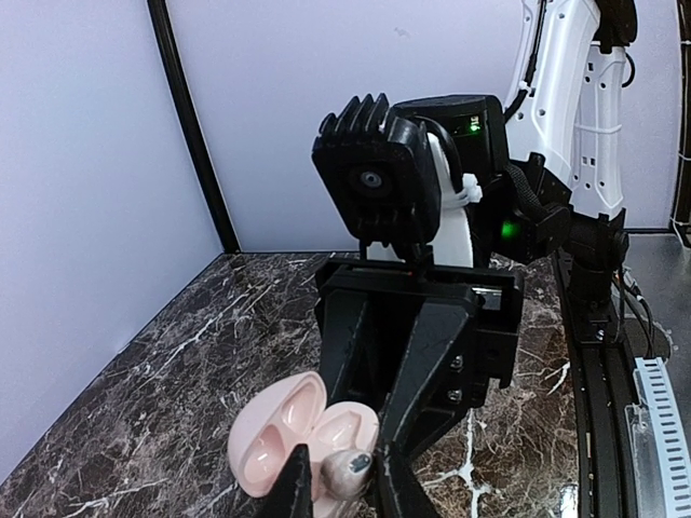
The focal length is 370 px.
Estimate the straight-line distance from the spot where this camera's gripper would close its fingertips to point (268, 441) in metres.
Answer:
0.03

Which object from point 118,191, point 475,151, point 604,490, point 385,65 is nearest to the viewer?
point 475,151

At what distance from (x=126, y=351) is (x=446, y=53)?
2.506ft

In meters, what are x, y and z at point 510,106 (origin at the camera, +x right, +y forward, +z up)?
(0.139, 0.256, 0.123)

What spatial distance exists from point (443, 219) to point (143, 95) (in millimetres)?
761

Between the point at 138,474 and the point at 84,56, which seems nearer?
the point at 138,474

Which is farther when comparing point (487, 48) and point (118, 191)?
point (118, 191)

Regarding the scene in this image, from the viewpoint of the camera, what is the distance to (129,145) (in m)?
0.64

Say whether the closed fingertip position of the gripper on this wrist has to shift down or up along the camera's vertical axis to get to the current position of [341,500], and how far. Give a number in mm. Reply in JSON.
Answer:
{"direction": "down", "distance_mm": 18}

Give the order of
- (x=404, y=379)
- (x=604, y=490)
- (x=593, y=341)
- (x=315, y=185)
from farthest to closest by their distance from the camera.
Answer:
(x=315, y=185), (x=593, y=341), (x=604, y=490), (x=404, y=379)

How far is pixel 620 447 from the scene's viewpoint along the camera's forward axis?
0.26 metres

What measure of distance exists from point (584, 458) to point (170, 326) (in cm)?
65.9

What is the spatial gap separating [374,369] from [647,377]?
378 millimetres

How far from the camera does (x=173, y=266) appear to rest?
0.76 meters

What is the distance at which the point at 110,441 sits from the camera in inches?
15.88

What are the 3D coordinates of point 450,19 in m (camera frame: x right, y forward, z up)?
(0.189, 0.503, 0.397)

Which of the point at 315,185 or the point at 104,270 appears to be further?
the point at 315,185

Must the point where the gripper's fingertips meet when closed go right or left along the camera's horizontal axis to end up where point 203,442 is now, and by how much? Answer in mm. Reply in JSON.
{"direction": "left", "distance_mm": 162}

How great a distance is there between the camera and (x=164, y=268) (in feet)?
2.43

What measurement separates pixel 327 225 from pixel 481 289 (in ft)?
2.21

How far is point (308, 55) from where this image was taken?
622 millimetres

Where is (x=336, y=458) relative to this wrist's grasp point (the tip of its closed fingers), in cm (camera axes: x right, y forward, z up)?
(-0.2, 1.0, -0.6)

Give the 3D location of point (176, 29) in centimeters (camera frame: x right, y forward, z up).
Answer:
(-36.3, 67.5, 52.4)

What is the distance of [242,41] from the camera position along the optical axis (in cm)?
64.7

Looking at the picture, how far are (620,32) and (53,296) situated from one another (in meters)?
0.84

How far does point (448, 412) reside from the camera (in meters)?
0.15

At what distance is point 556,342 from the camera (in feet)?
1.32
